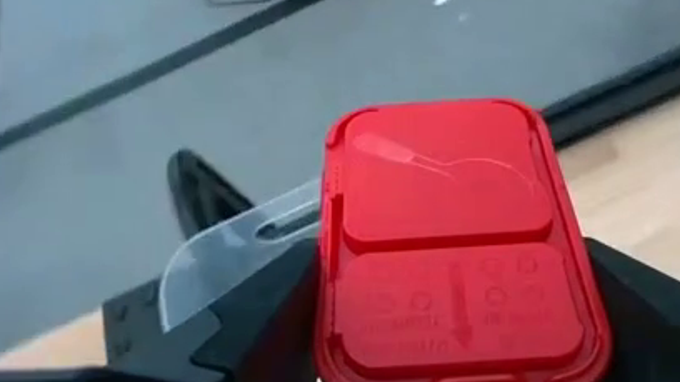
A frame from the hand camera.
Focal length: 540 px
1. Looking at this photo, what's the depth of the red-lidded spice tin located at (x=452, y=264)?
(a) 24.8cm (b) 12.3cm (c) 17.5cm (d) 8.6cm
d
2. Compute the depth of the surface at (x=414, y=352) in camera coordinates.
(a) 24.2cm (b) 7.8cm (c) 4.5cm (d) 13.8cm
b
3. the lid located at (x=357, y=371) vs the surface at (x=80, y=277), which is further away
(a) the surface at (x=80, y=277) (b) the lid located at (x=357, y=371)
a
4. camera-to-surface at (x=105, y=286) minus camera-to-surface at (x=395, y=214)?
(a) 130.8cm (b) 71.8cm (c) 39.5cm
a
